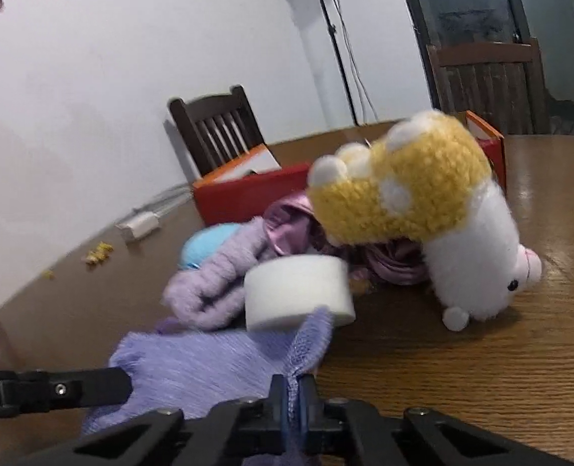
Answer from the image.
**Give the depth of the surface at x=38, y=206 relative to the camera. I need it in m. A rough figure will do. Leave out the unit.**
0.64

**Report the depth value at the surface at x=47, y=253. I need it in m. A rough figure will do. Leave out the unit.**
0.65

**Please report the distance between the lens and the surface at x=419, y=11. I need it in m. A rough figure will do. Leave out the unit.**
1.65

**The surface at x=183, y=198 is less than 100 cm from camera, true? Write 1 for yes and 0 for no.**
1

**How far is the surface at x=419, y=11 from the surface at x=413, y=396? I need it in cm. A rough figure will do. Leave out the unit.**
207

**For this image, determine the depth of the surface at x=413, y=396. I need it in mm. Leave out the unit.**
155

